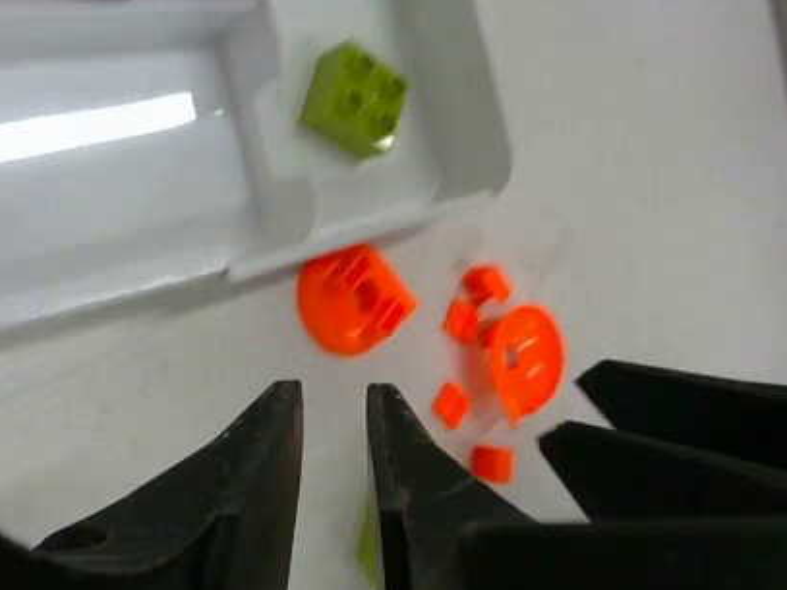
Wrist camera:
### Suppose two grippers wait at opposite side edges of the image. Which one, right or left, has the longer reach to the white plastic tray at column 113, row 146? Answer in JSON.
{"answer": "right"}

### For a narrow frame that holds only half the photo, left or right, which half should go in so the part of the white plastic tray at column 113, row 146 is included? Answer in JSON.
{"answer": "left"}

